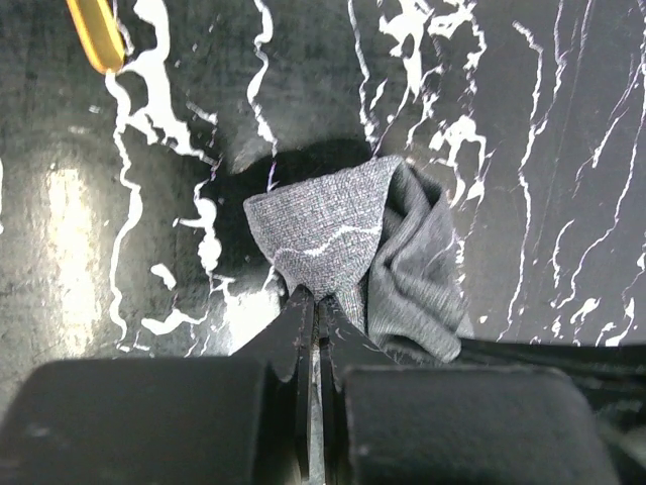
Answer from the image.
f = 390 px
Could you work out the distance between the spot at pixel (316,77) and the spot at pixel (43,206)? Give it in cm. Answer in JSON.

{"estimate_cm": 10.8}

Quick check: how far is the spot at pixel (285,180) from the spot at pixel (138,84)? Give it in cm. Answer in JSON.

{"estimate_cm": 6.1}

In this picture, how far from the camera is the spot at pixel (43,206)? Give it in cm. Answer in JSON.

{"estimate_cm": 13.4}

